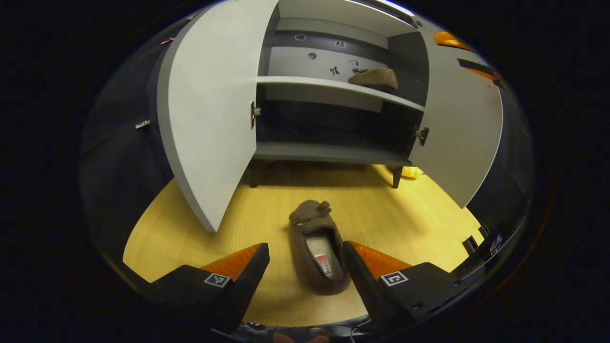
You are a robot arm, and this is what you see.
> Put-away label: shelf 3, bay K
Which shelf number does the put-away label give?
shelf 3
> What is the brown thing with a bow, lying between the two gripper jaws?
a slipper or moccasin-style shoe
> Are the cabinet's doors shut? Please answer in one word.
No
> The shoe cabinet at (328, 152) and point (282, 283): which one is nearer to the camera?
point (282, 283)
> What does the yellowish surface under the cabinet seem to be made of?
wood or wood-look laminate
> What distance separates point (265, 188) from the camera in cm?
43.6
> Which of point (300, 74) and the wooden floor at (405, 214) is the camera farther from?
point (300, 74)
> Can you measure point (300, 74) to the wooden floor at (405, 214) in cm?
66.1
